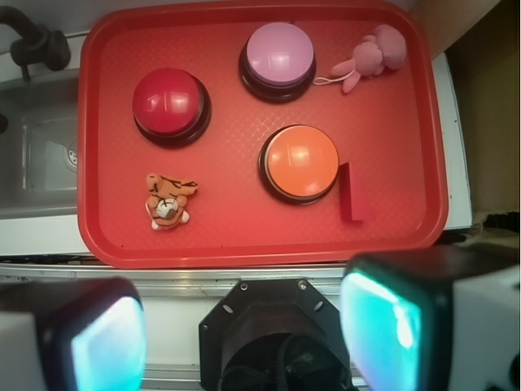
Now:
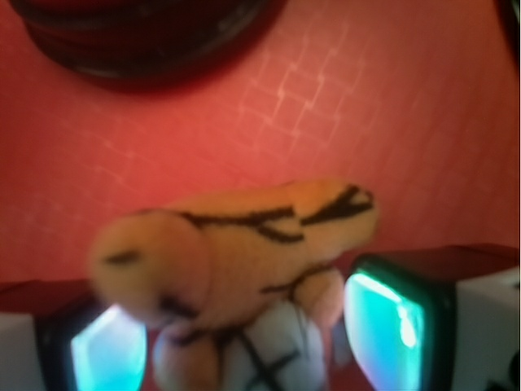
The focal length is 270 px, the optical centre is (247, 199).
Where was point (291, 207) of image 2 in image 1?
[180, 181]
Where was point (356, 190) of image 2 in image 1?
[193, 182]
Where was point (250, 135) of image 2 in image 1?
[181, 165]
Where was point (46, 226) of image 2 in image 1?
[123, 170]
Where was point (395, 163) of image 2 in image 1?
[211, 182]
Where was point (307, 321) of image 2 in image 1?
[175, 201]
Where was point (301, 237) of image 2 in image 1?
[180, 187]
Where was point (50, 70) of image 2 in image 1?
[136, 130]
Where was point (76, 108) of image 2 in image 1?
[141, 144]
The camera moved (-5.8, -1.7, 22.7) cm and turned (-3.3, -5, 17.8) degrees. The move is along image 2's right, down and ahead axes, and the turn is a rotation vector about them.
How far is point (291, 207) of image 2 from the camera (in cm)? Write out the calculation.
In image 1: (180, 181)
Lens distortion: small
Without the rotation = (180, 181) rotated by (3.3, 5, -17.8) degrees = (199, 184)
Disparity in x = 199 - 291 = -92 px
Pixels from centre = 199 - 247 = -48 px
Depth = (focal length * move right - pixels from centre * move ahead) / disparity = (270 * (-5.8) - (-48) * 22.7) / (-92) = (-1566 - (-1089.6)) / (-92) = -476.4 / (-92) = 5.2 cm
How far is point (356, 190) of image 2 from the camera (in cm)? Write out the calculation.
In image 1: (193, 182)
Lens distortion: small
Without the rotation = (193, 182) rotated by (3.3, 5, -17.8) degrees = (212, 180)
Disparity in x = 212 - 356 = -144 px
Pixels from centre = 212 - 247 = -35 px
Depth = (focal length * move right - pixels from centre * move ahead) / disparity = (270 * (-5.8) - (-35) * 22.7) / (-144) = (-1566 - (-794.5)) / (-144) = -771.5 / (-144) = 5.4 cm
